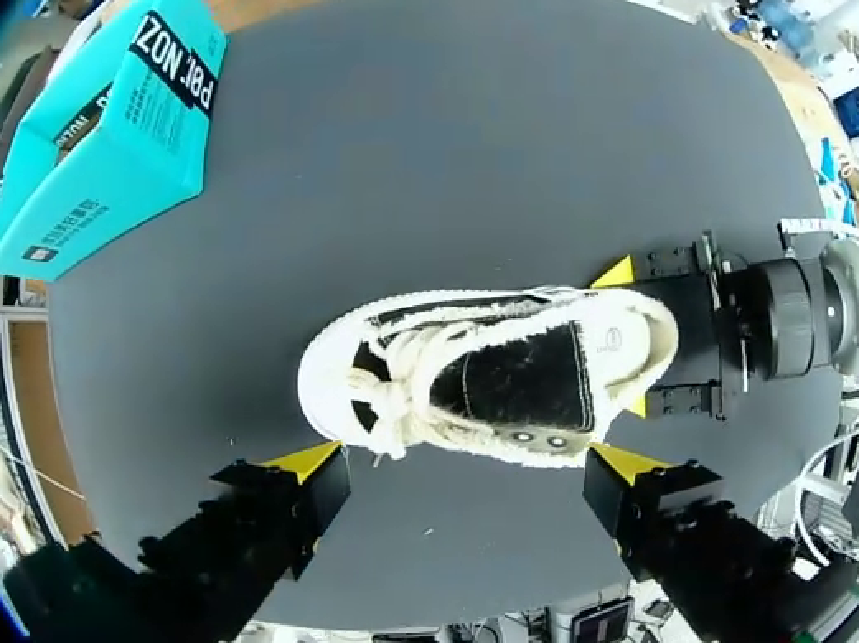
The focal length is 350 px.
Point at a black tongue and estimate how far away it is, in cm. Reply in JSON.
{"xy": [528, 381], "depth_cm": 16.4}
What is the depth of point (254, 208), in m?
0.24
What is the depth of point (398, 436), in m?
0.19
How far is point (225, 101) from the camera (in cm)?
23.6
